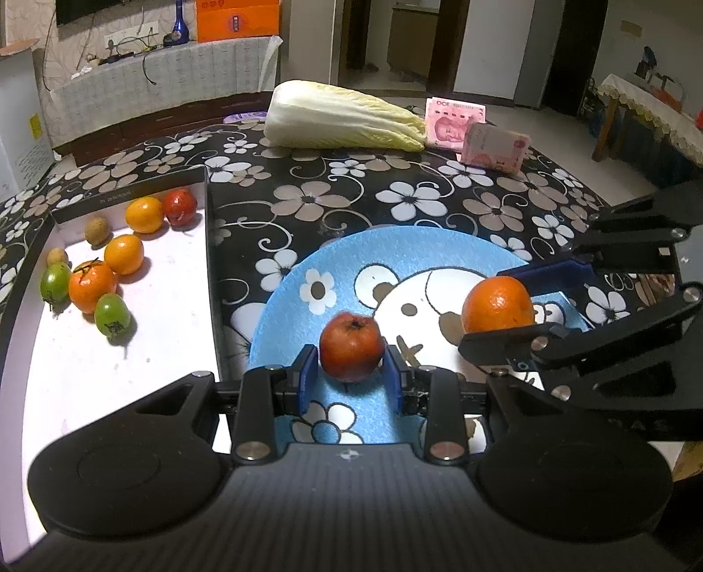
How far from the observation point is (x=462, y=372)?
0.184 meters

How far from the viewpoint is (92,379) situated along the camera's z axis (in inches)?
6.07

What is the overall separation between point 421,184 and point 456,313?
0.184m

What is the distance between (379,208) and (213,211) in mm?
154

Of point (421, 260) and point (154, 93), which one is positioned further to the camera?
point (154, 93)

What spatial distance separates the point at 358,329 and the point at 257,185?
22.8cm

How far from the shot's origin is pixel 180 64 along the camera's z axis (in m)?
1.173

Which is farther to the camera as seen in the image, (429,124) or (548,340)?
(429,124)

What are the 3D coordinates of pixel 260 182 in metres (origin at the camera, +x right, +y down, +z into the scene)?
(-0.095, -0.098, 0.326)

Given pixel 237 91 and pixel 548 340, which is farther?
pixel 237 91

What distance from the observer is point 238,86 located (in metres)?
1.393

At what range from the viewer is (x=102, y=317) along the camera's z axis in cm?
16.3

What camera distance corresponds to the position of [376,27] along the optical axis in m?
2.725

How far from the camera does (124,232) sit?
0.830ft

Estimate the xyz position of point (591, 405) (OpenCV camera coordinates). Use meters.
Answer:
(0.071, 0.038, 0.072)

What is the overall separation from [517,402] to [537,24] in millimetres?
3522

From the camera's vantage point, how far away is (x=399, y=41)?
2740 millimetres
